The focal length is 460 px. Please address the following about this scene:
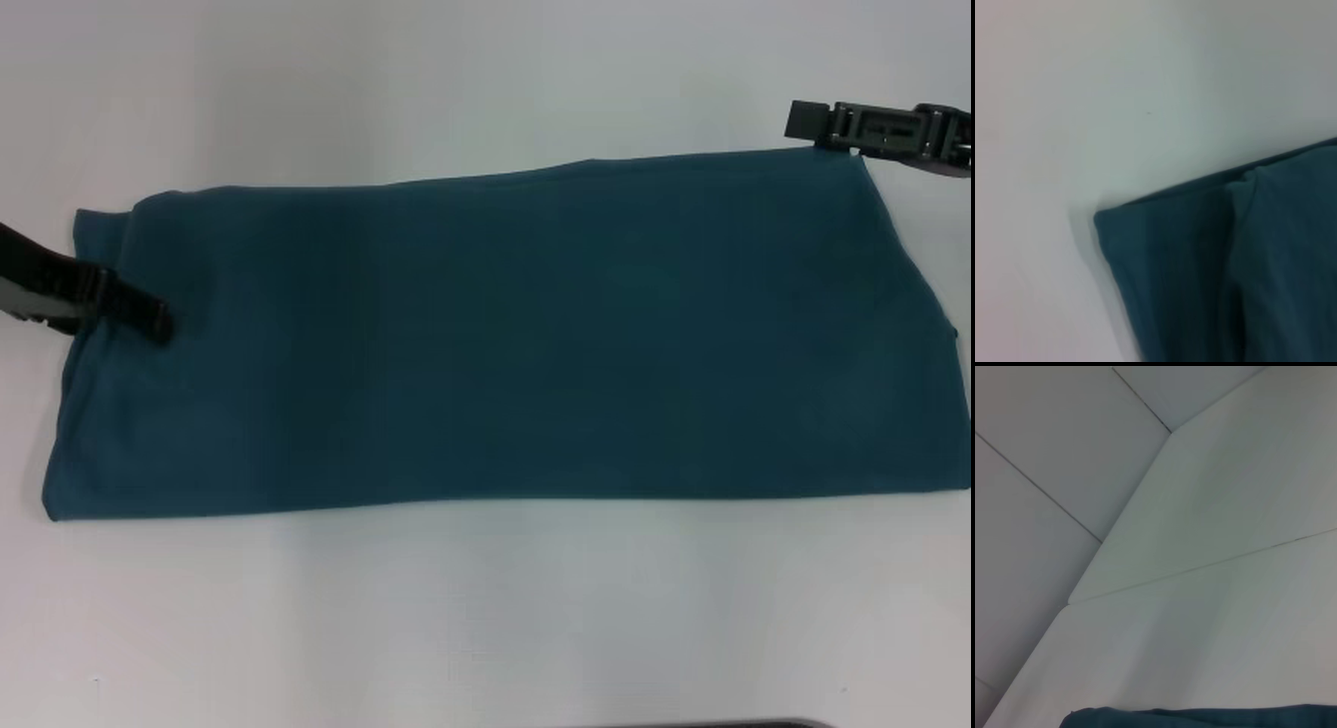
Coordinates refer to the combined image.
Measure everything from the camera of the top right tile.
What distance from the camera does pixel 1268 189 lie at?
20.5 cm

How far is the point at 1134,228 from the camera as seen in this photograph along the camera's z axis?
0.670 ft

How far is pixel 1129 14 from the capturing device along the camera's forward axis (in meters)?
0.240

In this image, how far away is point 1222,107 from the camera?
0.238 m

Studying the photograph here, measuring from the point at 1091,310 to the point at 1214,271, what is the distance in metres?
0.057

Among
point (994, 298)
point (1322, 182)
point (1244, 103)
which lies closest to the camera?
point (994, 298)

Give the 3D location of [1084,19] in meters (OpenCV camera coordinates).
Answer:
(-0.036, -0.081, 0.232)

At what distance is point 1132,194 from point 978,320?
0.272ft

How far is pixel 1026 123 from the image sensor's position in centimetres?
21.0

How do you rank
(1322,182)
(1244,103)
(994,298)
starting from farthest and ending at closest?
(1244,103), (1322,182), (994,298)

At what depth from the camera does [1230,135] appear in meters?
0.235

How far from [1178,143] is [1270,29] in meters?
0.090

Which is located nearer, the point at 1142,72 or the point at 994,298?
the point at 994,298

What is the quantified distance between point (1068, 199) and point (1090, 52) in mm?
76

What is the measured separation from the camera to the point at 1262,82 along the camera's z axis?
0.249 meters

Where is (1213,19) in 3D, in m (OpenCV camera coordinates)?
(0.031, -0.088, 0.252)

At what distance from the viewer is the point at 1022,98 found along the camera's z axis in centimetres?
21.3

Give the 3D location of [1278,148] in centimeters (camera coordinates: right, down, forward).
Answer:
(6.4, -1.7, 24.0)

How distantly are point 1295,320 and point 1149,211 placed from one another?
79 mm

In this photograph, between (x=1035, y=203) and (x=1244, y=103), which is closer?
(x=1035, y=203)

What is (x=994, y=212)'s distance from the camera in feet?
0.644

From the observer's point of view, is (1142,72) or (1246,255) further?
(1142,72)

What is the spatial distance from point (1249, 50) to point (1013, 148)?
135 millimetres
